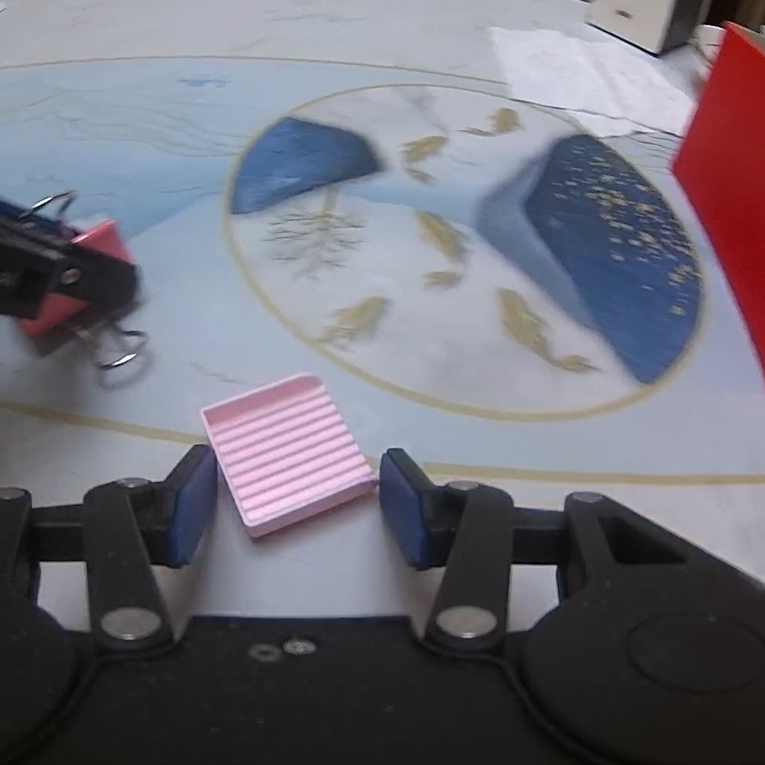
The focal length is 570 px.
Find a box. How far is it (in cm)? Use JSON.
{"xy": [655, 13], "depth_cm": 40.4}
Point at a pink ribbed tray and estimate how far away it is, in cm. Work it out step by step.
Position in the image: (290, 458)
Edges: (263, 387), (314, 513)
Apparent size = √((314 − 263)² + (513 − 387)²) = 136 px
Actual size ≈ 3.9 cm
Depth = focal length × actual size / apparent size = 570 × 3.9 / 136 = 16.3 cm
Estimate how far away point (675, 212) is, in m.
0.271
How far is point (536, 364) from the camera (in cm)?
20.4
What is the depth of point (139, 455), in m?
0.180
